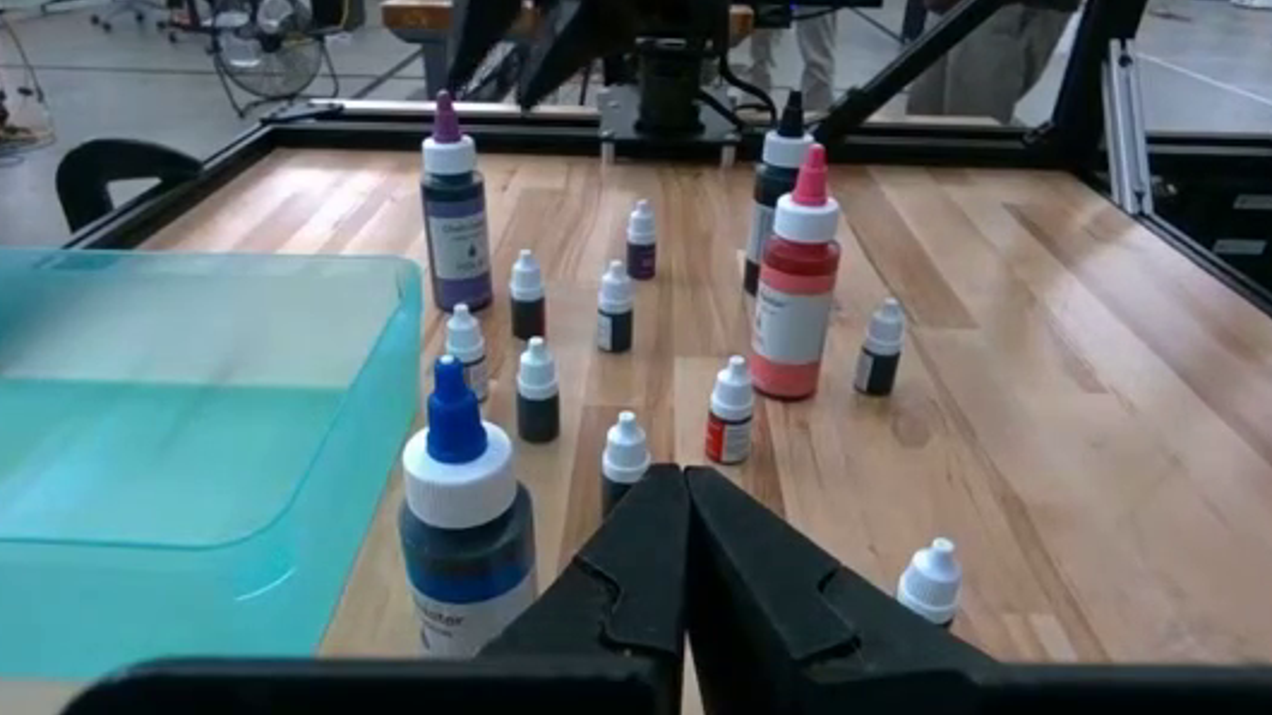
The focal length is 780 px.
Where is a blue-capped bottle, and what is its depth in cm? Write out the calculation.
Position in the image: (464, 519)
Endpoints: (405, 508), (532, 502)
Size in the image = sqrt((532 - 405)**2 + (508 - 502)**2) = 127 px
Actual size ~ 3.1 cm
Distance from the camera = focal length * actual size / size in the image = 780 * 3.1 / 127 = 19.0 cm
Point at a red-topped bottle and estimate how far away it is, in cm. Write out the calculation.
Position in the image: (800, 260)
Endpoints: (778, 396), (819, 147)
Size in the image = sqrt((819 - 778)**2 + (396 - 147)**2) = 252 px
Actual size ~ 11.8 cm
Distance from the camera = focal length * actual size / size in the image = 780 * 11.8 / 252 = 36.5 cm
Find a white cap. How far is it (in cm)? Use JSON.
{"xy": [930, 581], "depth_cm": 23.5}
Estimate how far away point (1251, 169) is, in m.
0.712
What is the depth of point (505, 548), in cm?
18.9
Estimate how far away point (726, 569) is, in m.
0.078
